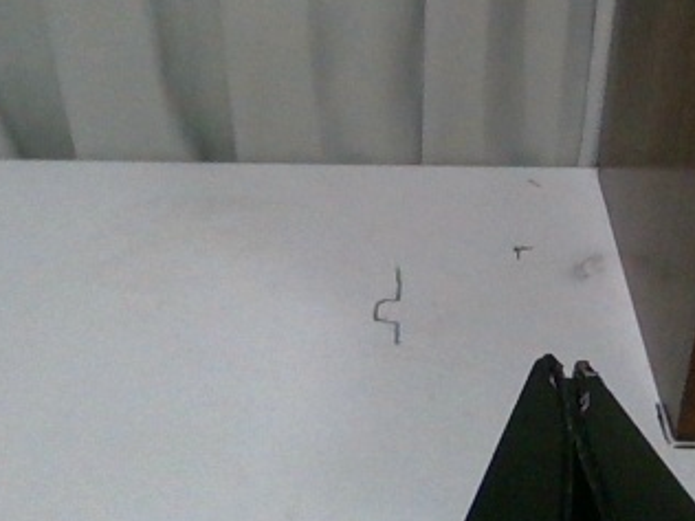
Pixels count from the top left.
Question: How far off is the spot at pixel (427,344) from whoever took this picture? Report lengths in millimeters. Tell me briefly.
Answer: It's 509 millimeters away.

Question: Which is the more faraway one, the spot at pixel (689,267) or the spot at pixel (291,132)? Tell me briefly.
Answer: It would be the spot at pixel (291,132).

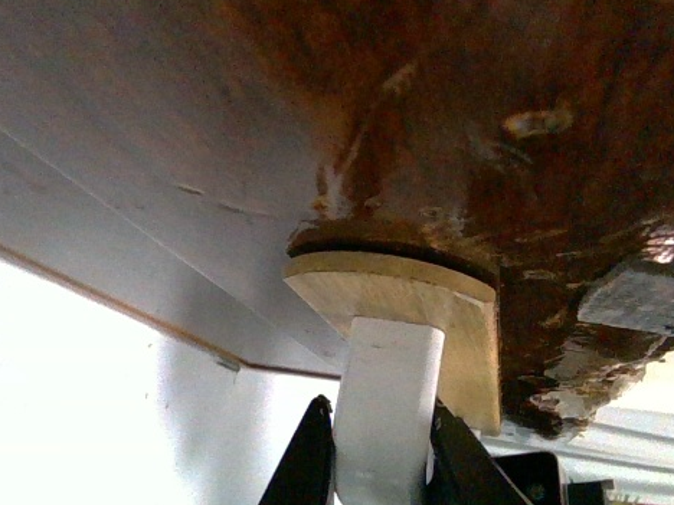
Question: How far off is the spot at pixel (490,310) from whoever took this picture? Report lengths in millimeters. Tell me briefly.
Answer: It's 74 millimeters away.

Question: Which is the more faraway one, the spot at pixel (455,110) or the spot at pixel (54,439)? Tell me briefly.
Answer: It would be the spot at pixel (54,439).

